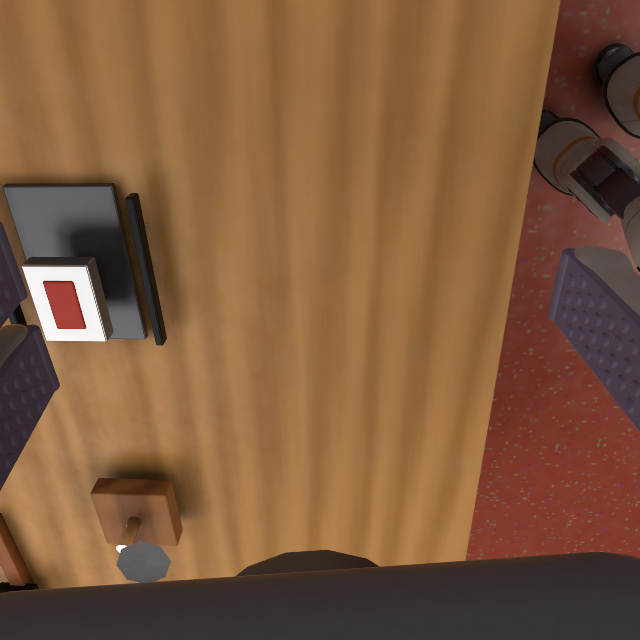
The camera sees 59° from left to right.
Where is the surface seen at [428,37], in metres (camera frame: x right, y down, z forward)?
(0.081, -0.210, 0.424)

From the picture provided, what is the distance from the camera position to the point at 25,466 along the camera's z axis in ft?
2.281

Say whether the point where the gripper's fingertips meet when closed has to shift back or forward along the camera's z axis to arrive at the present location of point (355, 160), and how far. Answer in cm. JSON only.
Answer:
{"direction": "forward", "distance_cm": 34.2}

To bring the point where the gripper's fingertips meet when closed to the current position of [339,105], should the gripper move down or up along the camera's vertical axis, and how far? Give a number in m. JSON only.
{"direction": "up", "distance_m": 0.165}

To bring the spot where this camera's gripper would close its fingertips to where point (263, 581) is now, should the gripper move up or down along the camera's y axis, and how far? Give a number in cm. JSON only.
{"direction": "down", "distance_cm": 1.6}

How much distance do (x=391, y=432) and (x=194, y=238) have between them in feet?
0.978

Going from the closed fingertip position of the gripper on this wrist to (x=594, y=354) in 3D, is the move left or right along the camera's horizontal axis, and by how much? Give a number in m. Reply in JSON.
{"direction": "right", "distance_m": 0.062}

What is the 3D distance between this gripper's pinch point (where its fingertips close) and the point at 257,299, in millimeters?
422

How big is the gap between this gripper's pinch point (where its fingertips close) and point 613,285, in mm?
67

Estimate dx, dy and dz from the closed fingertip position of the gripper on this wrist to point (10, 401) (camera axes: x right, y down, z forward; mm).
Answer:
(-59, 23, -14)

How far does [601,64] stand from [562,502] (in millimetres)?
1272

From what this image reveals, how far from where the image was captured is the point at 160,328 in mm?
545

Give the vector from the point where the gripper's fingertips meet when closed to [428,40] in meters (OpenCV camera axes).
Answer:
(0.086, -0.203, 0.292)

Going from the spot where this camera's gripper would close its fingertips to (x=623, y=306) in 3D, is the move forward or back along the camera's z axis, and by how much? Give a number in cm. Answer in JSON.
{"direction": "back", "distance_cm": 2.4}

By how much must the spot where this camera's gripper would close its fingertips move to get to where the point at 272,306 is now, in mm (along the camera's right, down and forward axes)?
(-41, -7, 421)

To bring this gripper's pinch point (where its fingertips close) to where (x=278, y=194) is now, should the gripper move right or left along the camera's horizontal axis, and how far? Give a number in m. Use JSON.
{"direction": "left", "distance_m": 0.031}

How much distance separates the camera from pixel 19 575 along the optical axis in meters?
0.785

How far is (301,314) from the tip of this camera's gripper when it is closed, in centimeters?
42.4

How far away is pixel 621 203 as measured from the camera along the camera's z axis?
0.785 metres

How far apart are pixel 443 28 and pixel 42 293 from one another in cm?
39.8
